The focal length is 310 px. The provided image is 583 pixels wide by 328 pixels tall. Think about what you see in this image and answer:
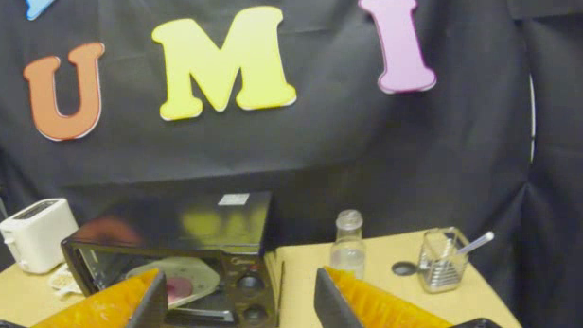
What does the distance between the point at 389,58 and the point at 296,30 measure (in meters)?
0.239

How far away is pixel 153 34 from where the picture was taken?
0.635m

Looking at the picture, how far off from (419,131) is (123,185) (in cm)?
75.8

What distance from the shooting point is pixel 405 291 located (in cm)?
50.7

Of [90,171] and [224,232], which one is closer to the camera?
[224,232]

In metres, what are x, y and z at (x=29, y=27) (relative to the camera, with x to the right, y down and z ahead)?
(-0.702, -0.441, 0.513)

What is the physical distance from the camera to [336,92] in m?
0.700

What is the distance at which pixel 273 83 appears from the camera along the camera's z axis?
0.700m

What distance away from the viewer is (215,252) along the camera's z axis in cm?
38.2

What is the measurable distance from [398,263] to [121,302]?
0.621 m

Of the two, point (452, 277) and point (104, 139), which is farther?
point (104, 139)

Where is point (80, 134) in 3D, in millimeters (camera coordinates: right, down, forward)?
(-526, -84, 623)

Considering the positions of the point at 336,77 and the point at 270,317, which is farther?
the point at 336,77

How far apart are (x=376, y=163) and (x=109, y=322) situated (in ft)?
2.327

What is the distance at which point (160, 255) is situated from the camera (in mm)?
379

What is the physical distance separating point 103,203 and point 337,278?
71.9 cm

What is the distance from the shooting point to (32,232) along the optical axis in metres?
0.501

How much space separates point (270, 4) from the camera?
665 millimetres

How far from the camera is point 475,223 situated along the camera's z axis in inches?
29.81

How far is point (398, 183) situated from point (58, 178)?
2.932 ft

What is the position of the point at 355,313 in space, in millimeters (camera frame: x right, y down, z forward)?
(28, 66, 103)
